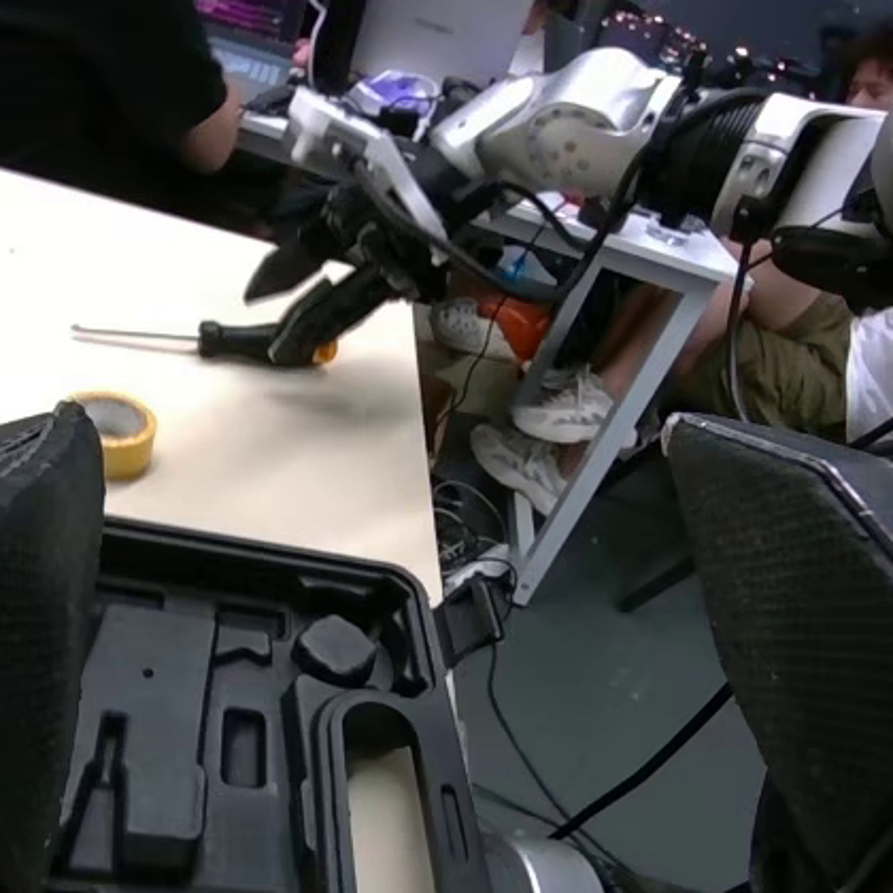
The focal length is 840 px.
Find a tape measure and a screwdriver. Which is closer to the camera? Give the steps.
Tape measure: pixel (126, 424), depth ≈ 37.5 cm
Screwdriver: pixel (220, 341), depth ≈ 47.5 cm
Compare the depths: 37.5 < 47.5
Closer: tape measure
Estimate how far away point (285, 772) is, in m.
0.27
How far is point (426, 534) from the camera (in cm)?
41.0
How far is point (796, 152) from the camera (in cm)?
37.0
